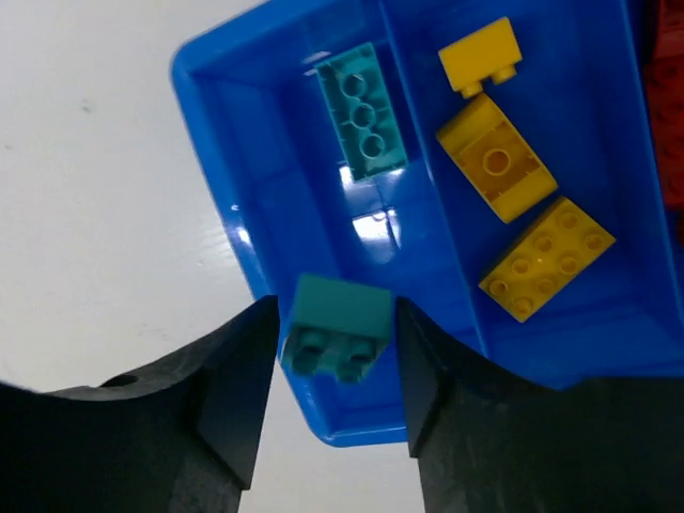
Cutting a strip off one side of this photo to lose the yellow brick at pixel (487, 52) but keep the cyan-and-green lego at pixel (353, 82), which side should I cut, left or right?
Right.
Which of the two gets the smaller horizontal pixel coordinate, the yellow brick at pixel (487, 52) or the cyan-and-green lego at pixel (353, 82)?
The cyan-and-green lego.
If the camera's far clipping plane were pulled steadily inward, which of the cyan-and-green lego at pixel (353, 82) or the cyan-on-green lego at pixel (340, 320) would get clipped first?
The cyan-and-green lego.
